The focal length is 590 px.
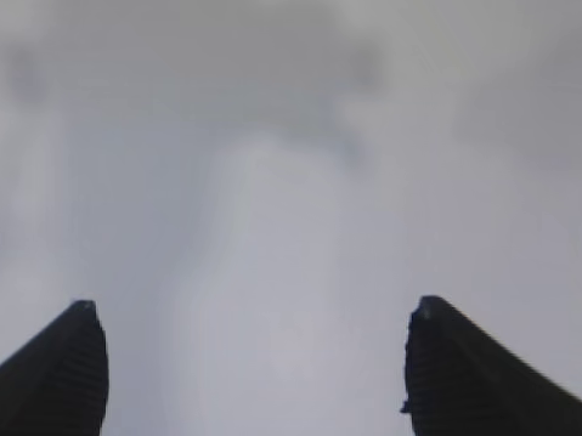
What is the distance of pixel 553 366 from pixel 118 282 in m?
0.204

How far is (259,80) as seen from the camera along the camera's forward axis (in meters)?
0.266

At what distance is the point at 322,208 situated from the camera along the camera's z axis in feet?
0.898

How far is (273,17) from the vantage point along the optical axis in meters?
0.264

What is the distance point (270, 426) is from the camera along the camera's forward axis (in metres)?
0.282

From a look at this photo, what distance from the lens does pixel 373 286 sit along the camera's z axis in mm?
278

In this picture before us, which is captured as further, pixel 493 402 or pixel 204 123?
pixel 204 123

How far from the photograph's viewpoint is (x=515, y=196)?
0.914 ft

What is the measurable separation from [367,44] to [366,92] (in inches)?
0.85

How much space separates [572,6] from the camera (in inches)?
10.70

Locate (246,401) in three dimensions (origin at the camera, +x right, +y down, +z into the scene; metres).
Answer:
(-0.021, 0.085, 0.280)

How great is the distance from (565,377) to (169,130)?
8.44 inches

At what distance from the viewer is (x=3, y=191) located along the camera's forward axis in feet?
0.863

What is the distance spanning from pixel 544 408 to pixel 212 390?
0.708 ft

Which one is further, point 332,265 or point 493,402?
point 332,265

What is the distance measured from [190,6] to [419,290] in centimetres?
16.6

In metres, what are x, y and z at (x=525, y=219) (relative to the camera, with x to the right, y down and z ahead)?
(0.107, 0.000, 0.280)

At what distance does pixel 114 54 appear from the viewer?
0.856 ft

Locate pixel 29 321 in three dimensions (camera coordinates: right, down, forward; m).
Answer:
(-0.119, 0.047, 0.270)

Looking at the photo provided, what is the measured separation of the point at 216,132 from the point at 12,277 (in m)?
0.113
